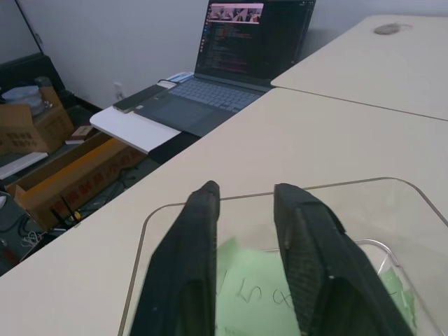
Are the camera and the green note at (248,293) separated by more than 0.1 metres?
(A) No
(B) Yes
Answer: B
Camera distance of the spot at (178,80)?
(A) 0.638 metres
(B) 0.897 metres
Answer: B
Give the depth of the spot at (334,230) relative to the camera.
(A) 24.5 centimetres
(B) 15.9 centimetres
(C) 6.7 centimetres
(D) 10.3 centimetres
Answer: C
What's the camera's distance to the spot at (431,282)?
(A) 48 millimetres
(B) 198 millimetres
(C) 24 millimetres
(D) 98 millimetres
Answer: B
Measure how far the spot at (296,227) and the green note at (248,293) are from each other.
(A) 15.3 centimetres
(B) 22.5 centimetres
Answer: A
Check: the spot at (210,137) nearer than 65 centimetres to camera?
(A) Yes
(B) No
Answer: A
